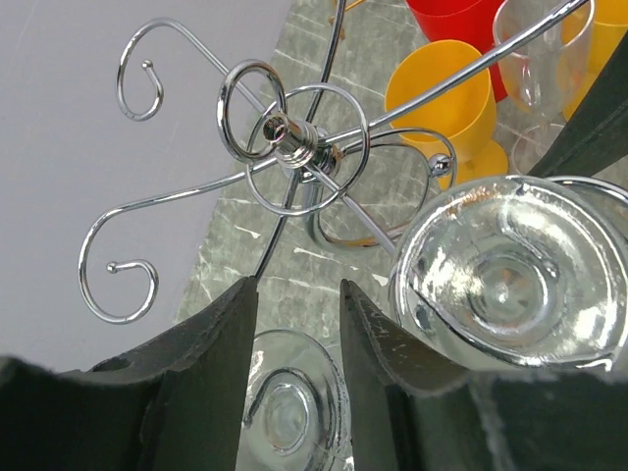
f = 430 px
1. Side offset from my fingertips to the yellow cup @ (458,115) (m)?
0.137 right
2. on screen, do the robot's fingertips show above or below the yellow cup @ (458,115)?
below
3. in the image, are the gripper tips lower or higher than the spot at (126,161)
lower
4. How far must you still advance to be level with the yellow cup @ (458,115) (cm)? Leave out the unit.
25.6
